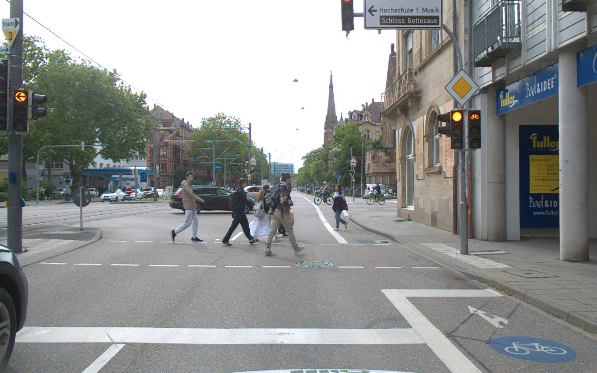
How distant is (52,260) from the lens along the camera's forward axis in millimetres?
9573

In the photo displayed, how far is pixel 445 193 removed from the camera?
633 inches

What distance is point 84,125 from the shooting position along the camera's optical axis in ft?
221

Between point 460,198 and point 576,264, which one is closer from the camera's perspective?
point 576,264

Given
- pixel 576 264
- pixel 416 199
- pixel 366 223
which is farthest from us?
pixel 366 223

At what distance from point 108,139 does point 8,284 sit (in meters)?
75.6

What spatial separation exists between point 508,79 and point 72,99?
69845mm

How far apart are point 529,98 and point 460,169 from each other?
3.52 metres

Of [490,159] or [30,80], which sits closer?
[490,159]

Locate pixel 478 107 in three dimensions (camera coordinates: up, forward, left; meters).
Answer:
(1.97, 13.74, -4.78)

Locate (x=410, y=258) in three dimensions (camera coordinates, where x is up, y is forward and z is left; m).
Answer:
(-1.51, 10.62, -2.27)

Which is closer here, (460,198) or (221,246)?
(221,246)

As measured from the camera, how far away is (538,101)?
439 inches

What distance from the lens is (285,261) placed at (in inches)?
389

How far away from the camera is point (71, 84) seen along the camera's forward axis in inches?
2574

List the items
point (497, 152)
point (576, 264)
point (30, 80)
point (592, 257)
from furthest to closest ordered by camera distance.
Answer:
point (30, 80) → point (497, 152) → point (592, 257) → point (576, 264)

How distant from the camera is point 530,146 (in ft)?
44.4

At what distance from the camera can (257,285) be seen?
7549 millimetres

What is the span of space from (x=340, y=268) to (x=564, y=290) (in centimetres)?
367

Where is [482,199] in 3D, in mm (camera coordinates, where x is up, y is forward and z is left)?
(-413, 13525, -4815)

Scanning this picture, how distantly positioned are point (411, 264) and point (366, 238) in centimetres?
493

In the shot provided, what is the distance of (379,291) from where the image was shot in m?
7.18

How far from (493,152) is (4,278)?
1204 cm
